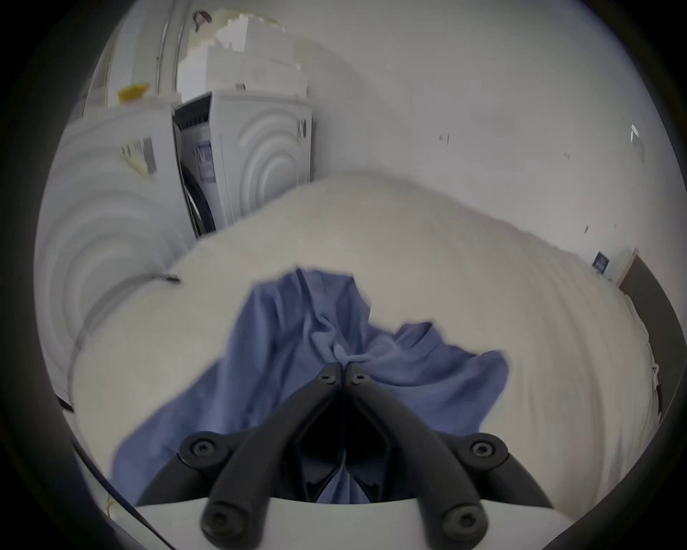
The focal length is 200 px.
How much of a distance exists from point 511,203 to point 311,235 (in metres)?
0.98

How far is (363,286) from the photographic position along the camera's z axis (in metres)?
0.31

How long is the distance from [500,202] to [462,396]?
990 millimetres

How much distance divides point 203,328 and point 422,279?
1.135 feet

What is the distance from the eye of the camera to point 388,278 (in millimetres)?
331

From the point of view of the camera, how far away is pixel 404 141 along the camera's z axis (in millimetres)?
784

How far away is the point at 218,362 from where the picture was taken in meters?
0.18

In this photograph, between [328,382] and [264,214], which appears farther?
[264,214]

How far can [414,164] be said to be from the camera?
834mm

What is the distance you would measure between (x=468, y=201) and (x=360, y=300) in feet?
2.96

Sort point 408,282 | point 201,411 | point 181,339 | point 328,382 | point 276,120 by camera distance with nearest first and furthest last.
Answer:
point 328,382 < point 201,411 < point 181,339 < point 408,282 < point 276,120

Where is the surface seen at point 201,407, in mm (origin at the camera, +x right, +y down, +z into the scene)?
(-139, 128, 137)

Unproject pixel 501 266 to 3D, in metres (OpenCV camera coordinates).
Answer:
(0.406, -0.023, 0.421)

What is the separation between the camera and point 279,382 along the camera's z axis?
0.18m

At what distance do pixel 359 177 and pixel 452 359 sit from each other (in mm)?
824

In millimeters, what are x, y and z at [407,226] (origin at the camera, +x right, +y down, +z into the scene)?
(160, -124, 491)

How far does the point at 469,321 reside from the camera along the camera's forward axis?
277 mm

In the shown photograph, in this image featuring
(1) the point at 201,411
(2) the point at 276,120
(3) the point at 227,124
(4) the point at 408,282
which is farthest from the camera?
(2) the point at 276,120

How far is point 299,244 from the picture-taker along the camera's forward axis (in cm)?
37.7

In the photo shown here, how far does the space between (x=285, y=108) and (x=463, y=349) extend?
0.85 meters

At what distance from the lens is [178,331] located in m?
0.20

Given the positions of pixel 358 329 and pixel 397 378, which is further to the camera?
pixel 358 329

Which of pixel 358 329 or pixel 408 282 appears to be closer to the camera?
pixel 358 329
